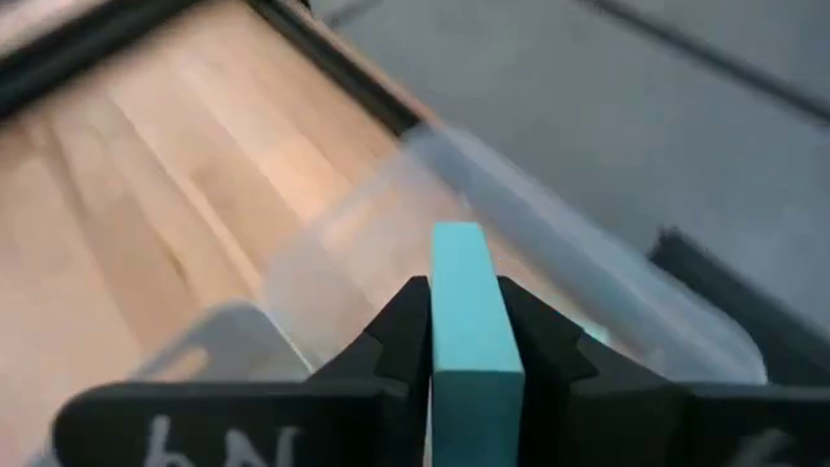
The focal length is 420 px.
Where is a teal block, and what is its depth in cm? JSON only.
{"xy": [471, 323], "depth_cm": 7.8}
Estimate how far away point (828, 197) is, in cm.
113.1
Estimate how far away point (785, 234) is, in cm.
110.1
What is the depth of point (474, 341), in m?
0.072
